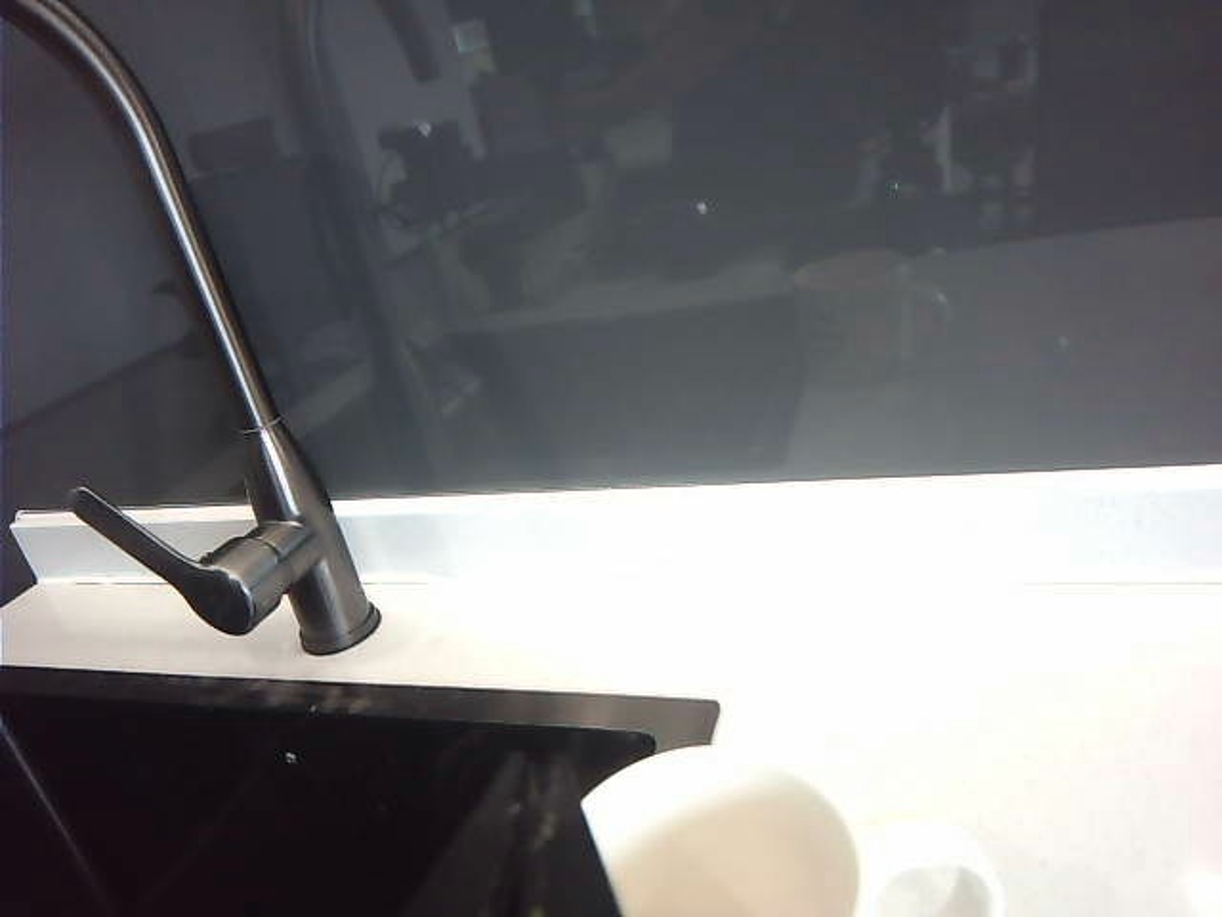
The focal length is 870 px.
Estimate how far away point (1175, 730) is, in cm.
34.2
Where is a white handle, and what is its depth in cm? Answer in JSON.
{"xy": [892, 851], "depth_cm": 23.2}
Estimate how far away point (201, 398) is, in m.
0.587
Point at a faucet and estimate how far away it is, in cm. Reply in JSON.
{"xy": [294, 553], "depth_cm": 48.9}
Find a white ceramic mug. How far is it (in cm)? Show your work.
Location: (707, 831)
Edge pixels: (592, 831), (965, 831)
Apparent span = 965 - 592 = 373 px
True span ~ 10.3 cm
Distance from the camera = focal length * true span / apparent span = 870 * 10.3 / 373 = 24.0 cm
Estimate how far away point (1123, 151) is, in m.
0.365
